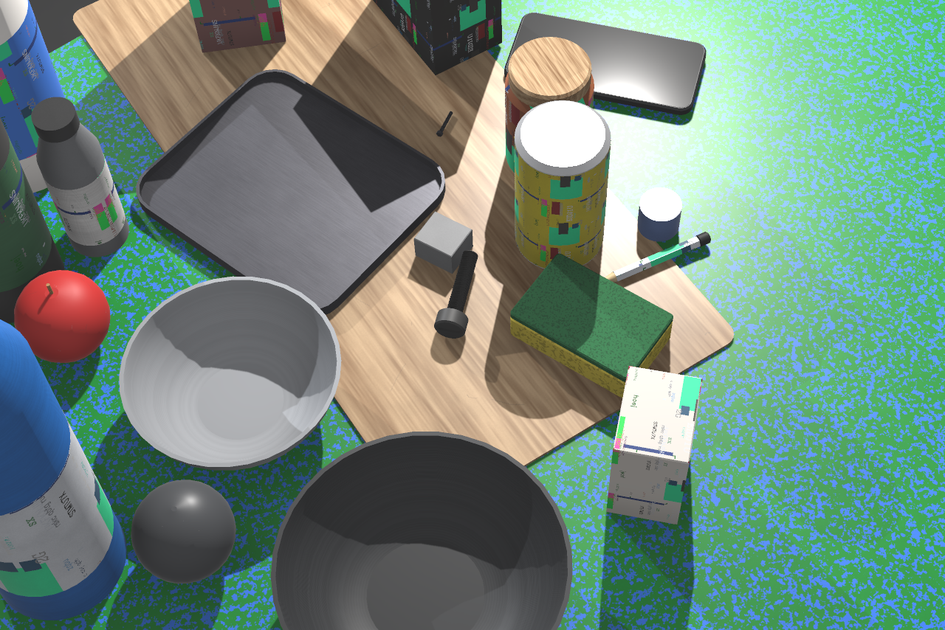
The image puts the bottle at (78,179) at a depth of 109.2 centimeters.
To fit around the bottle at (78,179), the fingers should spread 4.4 centimeters.
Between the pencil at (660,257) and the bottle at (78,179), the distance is 42.0 centimeters.
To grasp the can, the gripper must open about 6.4 centimeters.
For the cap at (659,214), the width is 3.0 centimeters.
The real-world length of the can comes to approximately 11.3 centimeters.
